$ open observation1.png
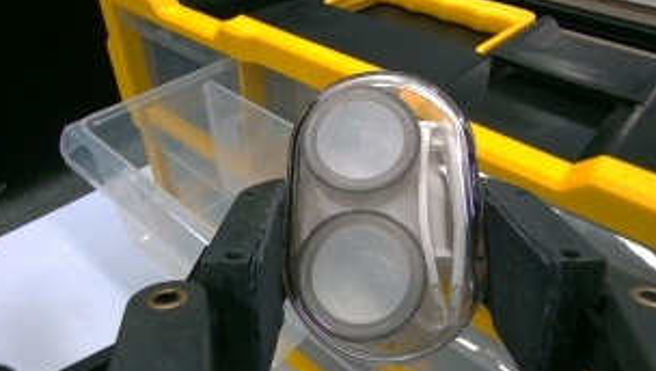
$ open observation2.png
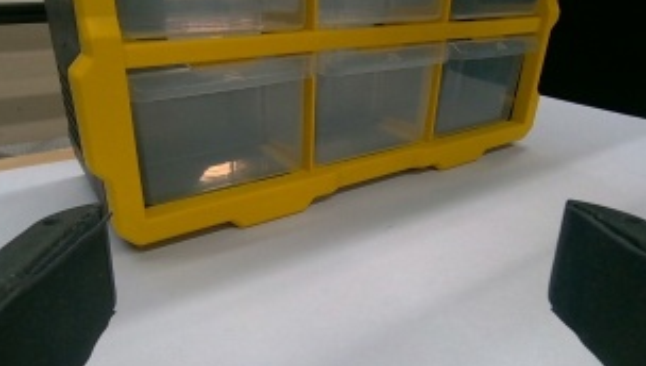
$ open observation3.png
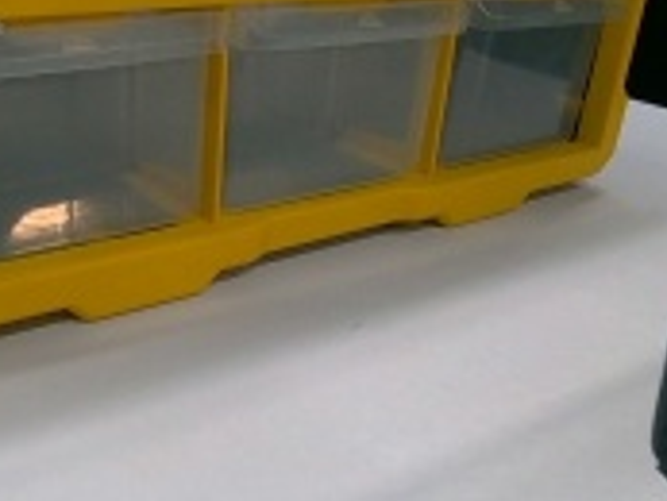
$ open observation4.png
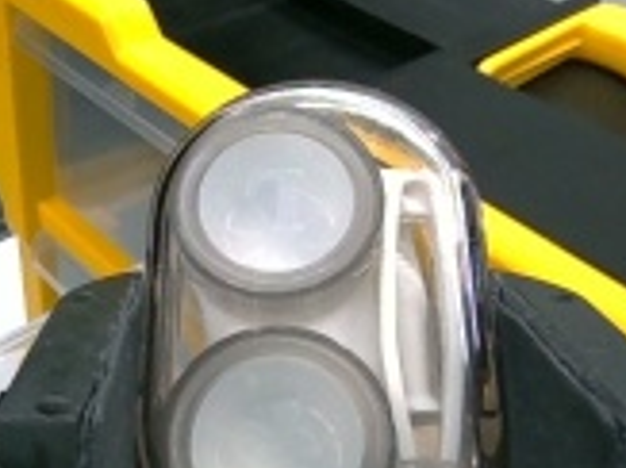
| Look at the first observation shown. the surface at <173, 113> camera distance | 24 cm. |
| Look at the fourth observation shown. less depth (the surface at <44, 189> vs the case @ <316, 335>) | The case @ <316, 335>. |
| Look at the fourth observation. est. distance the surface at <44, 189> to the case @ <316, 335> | 25 cm. |
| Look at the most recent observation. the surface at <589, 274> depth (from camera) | 17 cm. |
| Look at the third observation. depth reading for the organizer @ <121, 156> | 29 cm. |
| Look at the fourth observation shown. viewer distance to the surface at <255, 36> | 24 cm. |
